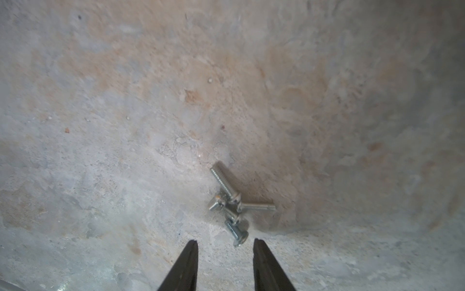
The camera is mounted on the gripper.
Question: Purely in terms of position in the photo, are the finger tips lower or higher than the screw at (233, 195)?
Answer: lower

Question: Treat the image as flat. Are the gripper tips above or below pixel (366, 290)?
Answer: above

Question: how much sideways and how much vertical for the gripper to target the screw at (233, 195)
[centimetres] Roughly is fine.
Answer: right 0 cm, up 2 cm

